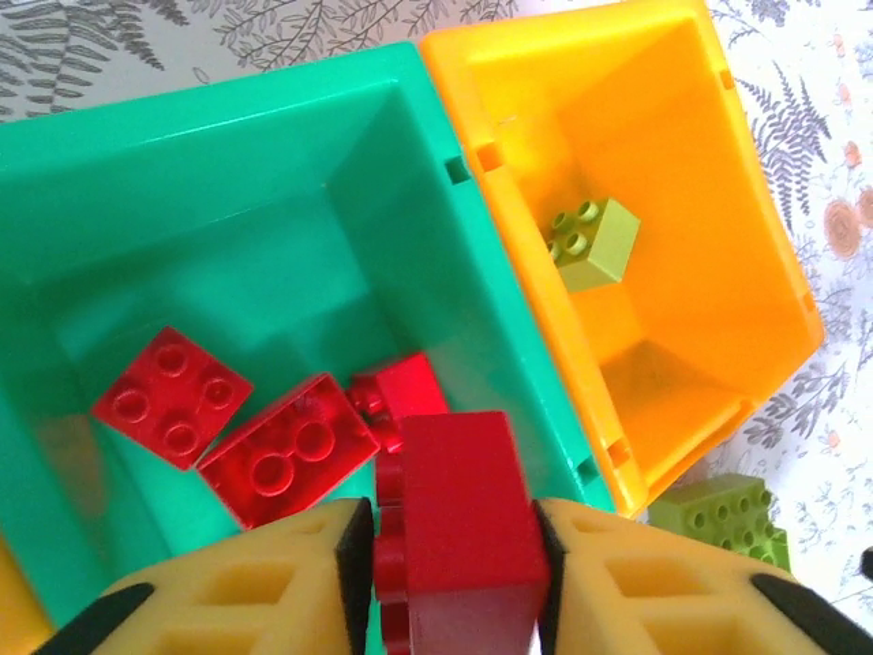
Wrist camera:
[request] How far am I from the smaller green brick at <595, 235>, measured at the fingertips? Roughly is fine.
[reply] 151 mm
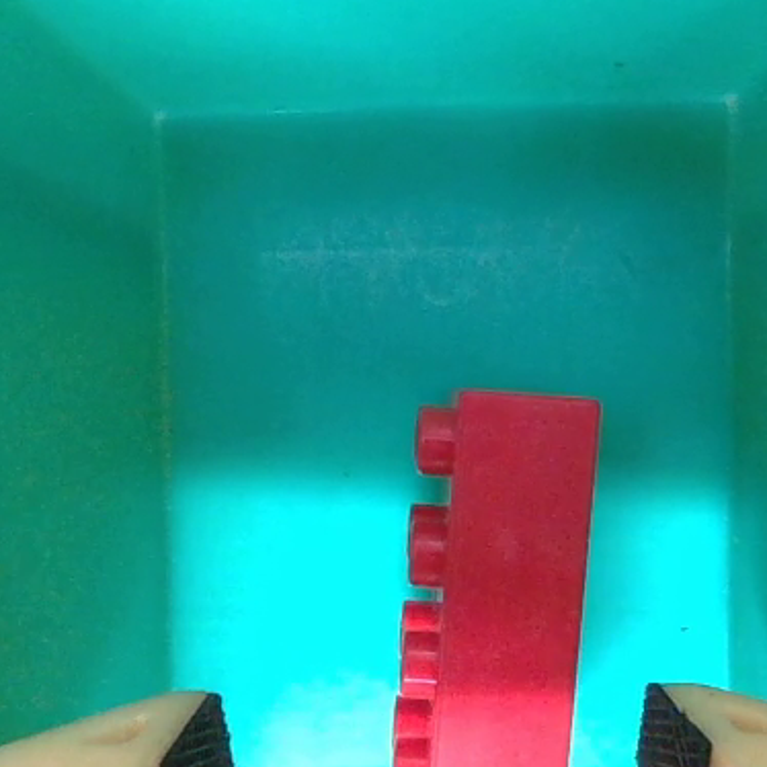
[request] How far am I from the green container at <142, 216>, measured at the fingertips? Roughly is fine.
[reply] 95 mm
